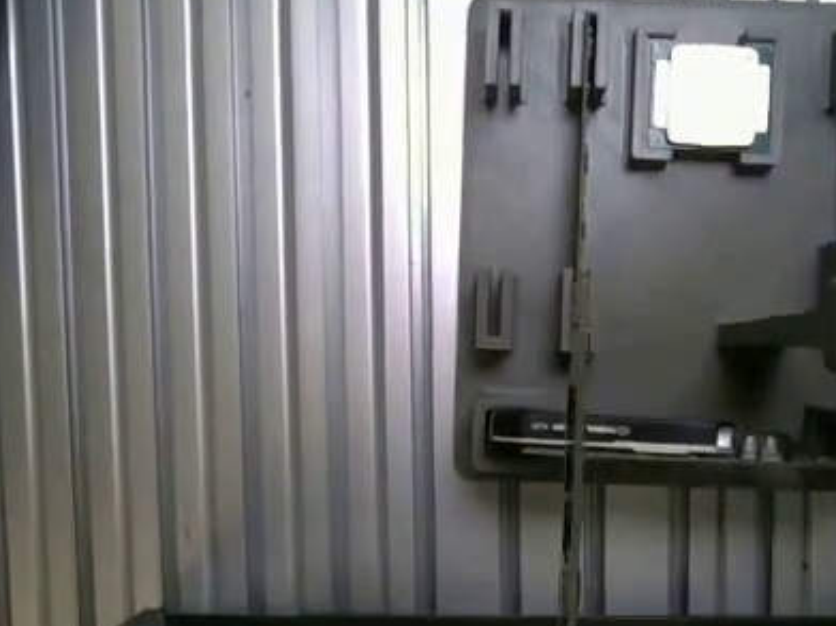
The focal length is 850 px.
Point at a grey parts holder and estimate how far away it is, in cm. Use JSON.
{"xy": [713, 210], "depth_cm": 37.2}
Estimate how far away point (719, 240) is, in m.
0.373
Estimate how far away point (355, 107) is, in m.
0.378
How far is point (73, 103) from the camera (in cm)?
37.8
